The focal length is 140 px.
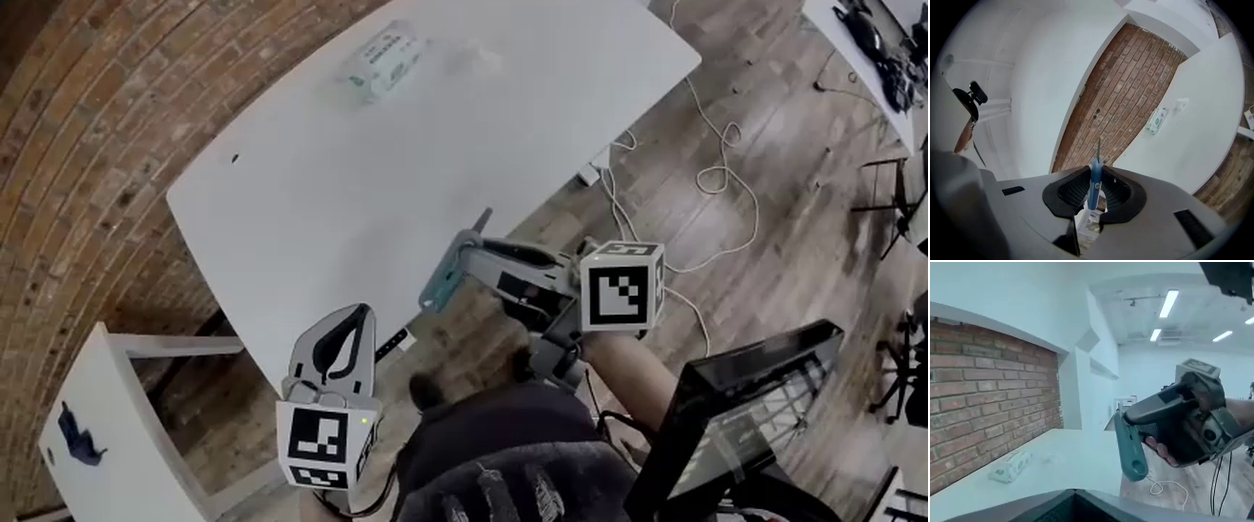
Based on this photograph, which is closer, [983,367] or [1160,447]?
[1160,447]

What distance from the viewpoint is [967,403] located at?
485 mm

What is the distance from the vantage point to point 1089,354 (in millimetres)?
1663

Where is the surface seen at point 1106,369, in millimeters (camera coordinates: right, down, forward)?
(296, -474, 3033)

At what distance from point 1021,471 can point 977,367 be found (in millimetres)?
516

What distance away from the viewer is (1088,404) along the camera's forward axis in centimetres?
149.0

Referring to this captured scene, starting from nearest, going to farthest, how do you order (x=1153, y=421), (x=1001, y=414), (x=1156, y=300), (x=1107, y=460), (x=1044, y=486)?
1. (x=1153, y=421)
2. (x=1044, y=486)
3. (x=1107, y=460)
4. (x=1001, y=414)
5. (x=1156, y=300)

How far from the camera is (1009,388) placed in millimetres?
741

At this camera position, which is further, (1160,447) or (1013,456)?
(1013,456)

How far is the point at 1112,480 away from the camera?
16.74 inches

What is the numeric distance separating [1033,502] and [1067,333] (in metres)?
1.349

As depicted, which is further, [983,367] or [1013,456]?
[983,367]

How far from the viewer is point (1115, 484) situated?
1.322 feet

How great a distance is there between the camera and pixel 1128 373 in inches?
208.76

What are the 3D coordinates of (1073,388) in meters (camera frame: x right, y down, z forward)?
(-0.163, -0.037, 1.310)

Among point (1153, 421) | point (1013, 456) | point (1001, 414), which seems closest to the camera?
point (1153, 421)

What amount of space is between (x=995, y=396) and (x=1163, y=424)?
0.743m

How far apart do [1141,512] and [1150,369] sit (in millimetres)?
5570

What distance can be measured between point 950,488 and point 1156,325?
5.389m

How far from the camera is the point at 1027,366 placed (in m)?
0.919

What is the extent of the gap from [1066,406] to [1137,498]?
116.9 centimetres

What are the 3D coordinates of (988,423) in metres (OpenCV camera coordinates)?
(-0.501, 0.136, 0.576)

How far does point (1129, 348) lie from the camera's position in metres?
5.281
